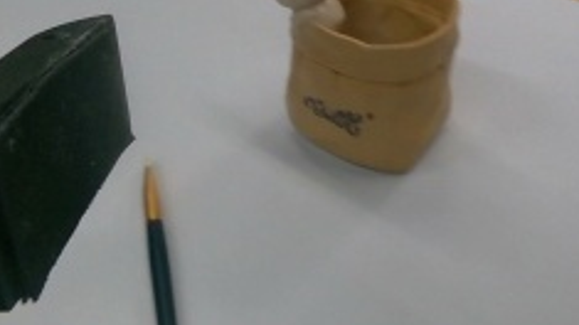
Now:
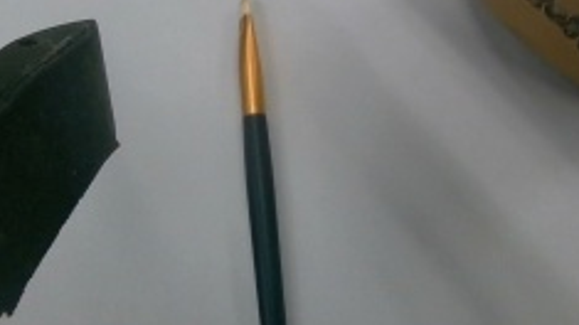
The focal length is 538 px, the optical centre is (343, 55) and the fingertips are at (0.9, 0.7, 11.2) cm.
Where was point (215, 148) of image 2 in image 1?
[126, 251]
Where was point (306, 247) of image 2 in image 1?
[194, 300]
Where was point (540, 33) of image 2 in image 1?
[328, 133]
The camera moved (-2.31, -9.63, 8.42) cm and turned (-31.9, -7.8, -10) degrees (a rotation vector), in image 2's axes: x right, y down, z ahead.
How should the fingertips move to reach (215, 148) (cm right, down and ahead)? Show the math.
In image 1: (126, 251)
Lens distortion: small
Corrected for the turn = (126, 251) rotated by (31.9, 7.8, 10) degrees = (210, -91)
Parallax in y = -91 - 148 = -239 px
Pixels from centre = -91 - 55 = -146 px
Depth = (focal length * move down - pixels from centre * move ahead) / parallax = (538 * (-9.63) - (-146) * 8.42) / (-239) = (-5180.94 - (-1229.32)) / (-239) = -3951.62 / (-239) = 16.5 cm
Right of the camera = (x - centre x) * depth / focal length = (215 - 343) * 16.5 / 538 = -3.9 cm
Down from the camera = (y - centre y) * depth / focal length = (148 - 55) * 16.5 / 538 = 2.9 cm
From the fingertips = (right, down, depth) - fingertips = (-3.9, 2.9, 16.5) - (0.9, 0.7, 11.2) = (-4.8, 2.2, 5.3) cm
Would closing now pinch that exact spot? no
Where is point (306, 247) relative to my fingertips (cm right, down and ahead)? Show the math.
In image 1: (194, 300)
Lens distortion: small
Corrected for the turn = (194, 300) rotated by (31.9, 7.8, 10) degrees = (269, -36)
Parallax in y = -36 - 247 = -283 px
Pixels from centre = -36 - 55 = -91 px
Depth = (focal length * move down - pixels from centre * move ahead) / parallax = (538 * (-9.63) - (-91) * 8.42) / (-283) = (-5180.94 - (-766.22)) / (-283) = -4414.72 / (-283) = 15.6 cm
Right of the camera = (x - centre x) * depth / focal length = (306 - 343) * 15.6 / 538 = -1.1 cm
Down from the camera = (y - centre y) * depth / focal length = (247 - 55) * 15.6 / 538 = 5.6 cm
From the fingertips = (right, down, depth) - fingertips = (-1.1, 5.6, 15.6) - (0.9, 0.7, 11.2) = (-2.0, 4.9, 4.4) cm
Would closing now pinch that exact spot? no
